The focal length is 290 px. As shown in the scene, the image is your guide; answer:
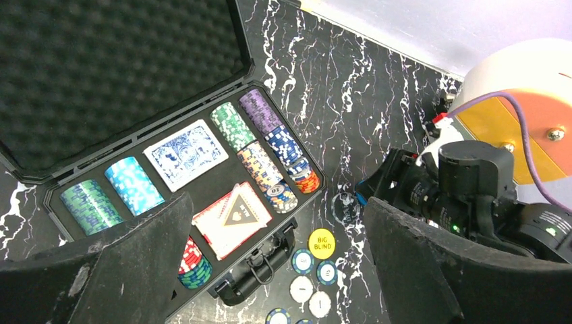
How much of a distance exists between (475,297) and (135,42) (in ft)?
1.345

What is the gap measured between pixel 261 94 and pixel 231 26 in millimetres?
107

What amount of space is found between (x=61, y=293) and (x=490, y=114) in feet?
2.136

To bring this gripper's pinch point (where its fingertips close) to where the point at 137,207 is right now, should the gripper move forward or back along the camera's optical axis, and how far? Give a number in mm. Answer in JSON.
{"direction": "forward", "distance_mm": 196}

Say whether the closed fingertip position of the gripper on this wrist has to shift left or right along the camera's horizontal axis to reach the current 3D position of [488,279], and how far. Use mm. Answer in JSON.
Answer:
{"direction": "right", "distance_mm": 46}

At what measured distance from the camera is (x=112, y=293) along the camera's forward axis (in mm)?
80

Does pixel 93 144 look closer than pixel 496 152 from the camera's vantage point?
No

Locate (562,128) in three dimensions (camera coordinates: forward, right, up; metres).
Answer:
(0.479, 0.468, 0.060)

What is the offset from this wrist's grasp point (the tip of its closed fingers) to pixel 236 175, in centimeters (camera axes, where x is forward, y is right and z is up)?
(26.7, -6.1, 0.2)

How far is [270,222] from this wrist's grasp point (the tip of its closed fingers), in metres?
0.278

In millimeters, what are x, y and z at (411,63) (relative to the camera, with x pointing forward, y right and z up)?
(709, 321, 249)

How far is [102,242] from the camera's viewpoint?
0.084 meters

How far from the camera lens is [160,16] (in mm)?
365

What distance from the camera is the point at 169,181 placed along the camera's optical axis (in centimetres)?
37.3

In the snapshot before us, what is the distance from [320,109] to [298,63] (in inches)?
3.98

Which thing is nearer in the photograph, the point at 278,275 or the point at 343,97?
the point at 278,275

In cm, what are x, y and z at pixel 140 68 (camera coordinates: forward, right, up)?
(37.0, -17.9, 12.3)

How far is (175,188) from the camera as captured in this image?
374 millimetres

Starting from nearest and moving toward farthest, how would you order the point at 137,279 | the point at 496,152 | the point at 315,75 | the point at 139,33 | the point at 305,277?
the point at 137,279, the point at 496,152, the point at 139,33, the point at 305,277, the point at 315,75

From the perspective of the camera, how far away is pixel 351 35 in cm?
64.9

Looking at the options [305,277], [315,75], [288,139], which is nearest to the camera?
[288,139]

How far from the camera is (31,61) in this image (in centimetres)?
29.9

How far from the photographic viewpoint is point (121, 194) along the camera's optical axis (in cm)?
34.7

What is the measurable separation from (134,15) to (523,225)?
49.4 cm

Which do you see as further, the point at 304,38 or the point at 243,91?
the point at 304,38

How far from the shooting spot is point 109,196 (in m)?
0.350

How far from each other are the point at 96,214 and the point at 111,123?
117mm
